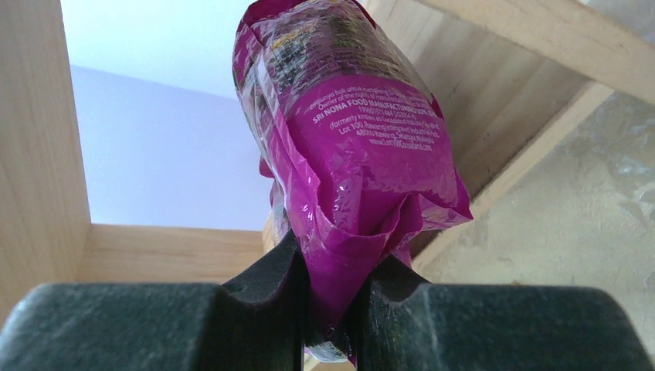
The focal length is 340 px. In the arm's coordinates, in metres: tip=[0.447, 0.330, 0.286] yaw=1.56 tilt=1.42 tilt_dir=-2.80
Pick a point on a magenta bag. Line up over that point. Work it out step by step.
Magenta bag: pixel (342, 110)
Going straight down, the gripper lands at: (646, 252)
Gap right in the image ≈ 0.063 m, after correcting for the viewing angle (in raw pixels, the point is left of the landing spot)
Gap up in the image ≈ 0.018 m
Image right, in the arm's axes = (cos(yaw), sin(yaw)) = (cos(1.56), sin(1.56)) = (0.011, 1.000)
Image up, in the arm's axes = (-sin(yaw), cos(yaw)) = (-1.000, 0.011)
Move = gap right × image right + gap up × image up = 0.063 × (0.011, 1.000) + 0.018 × (-1.000, 0.011) = (-0.017, 0.063) m
Goal = tip + move = (0.447, 0.330) + (-0.017, 0.063) = (0.430, 0.393) m
Distance to move = √((-0.017)² + 0.063²) = 0.065 m
Lined up before the move (within 0.02 m)? 0.065 ≥ 0.02, so no
